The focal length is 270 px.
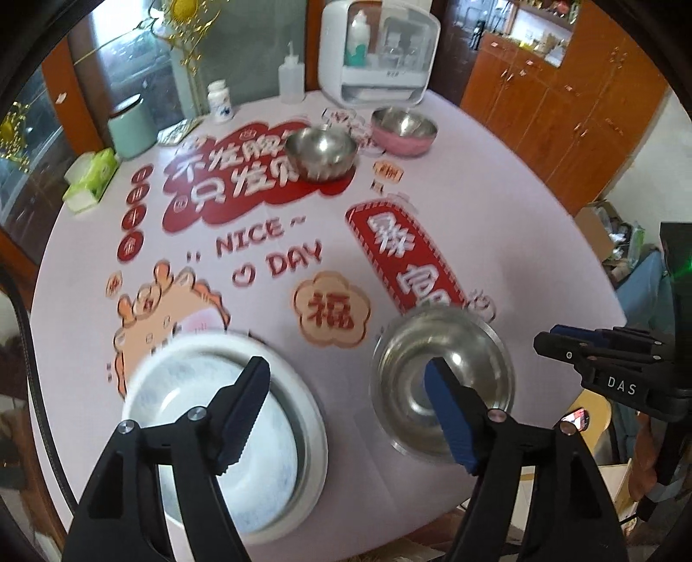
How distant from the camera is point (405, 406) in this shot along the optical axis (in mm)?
251

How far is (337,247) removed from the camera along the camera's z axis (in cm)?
33.3

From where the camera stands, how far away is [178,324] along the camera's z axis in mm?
268

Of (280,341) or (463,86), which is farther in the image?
(463,86)

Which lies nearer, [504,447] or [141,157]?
[504,447]

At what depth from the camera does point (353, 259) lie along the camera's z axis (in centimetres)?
32.5

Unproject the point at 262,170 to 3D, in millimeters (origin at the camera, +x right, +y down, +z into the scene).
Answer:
(-136, -205, 395)

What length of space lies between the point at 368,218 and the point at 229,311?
22.0cm

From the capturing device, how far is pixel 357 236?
1.123 ft

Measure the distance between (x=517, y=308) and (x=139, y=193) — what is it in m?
0.664

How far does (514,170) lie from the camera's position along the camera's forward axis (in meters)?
0.480

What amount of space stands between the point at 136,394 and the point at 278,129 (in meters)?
0.521

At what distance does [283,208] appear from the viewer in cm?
35.7

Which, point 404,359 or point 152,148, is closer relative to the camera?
point 404,359

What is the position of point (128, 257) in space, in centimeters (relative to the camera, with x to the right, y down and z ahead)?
(-32.6, -5.4, 30.2)

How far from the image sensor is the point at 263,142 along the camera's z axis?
1.424 feet

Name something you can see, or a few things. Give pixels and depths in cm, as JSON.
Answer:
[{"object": "plates", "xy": [268, 454], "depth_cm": 20.5}]

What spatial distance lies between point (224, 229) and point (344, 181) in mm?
195
